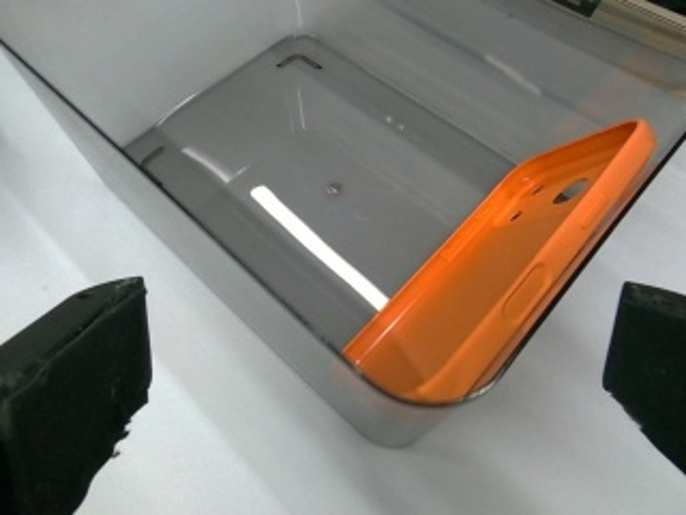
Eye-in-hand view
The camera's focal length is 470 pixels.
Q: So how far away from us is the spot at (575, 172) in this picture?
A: roughly 0.218 meters
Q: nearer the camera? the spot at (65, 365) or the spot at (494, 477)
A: the spot at (65, 365)
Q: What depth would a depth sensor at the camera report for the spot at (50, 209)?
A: roughly 0.249 meters
